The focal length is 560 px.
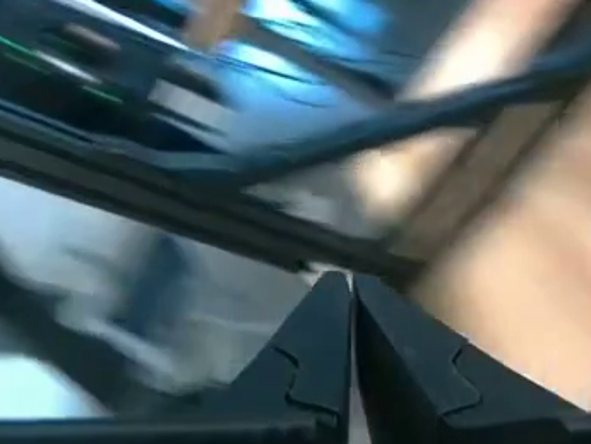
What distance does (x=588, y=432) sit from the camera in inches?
1.46

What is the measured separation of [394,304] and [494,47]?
49.2 centimetres

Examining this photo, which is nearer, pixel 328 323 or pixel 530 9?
pixel 328 323

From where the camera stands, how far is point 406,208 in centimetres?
52.4

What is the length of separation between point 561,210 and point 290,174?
0.662 ft

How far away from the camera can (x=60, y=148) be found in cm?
33.5

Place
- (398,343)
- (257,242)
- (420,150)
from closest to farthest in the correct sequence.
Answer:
1. (398,343)
2. (257,242)
3. (420,150)

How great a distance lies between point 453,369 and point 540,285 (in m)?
0.369

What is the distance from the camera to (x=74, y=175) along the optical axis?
1.130 ft

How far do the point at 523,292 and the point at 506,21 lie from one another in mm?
263

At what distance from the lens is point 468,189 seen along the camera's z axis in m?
0.477

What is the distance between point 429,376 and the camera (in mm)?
68

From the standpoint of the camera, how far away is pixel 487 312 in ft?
1.416

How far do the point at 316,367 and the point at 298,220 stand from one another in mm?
356

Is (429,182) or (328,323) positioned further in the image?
(429,182)

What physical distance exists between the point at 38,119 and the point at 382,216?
338 millimetres

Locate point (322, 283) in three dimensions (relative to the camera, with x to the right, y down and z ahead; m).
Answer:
(0.005, 0.011, 0.099)

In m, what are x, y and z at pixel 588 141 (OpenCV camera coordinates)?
(0.217, -0.060, 0.403)

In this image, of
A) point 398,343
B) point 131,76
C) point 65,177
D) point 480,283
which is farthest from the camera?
point 131,76

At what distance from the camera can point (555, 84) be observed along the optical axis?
0.392 meters

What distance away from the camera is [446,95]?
391mm

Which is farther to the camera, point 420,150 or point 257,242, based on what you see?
point 420,150

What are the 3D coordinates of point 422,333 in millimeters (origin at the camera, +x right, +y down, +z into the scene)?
(18, 16, 79)
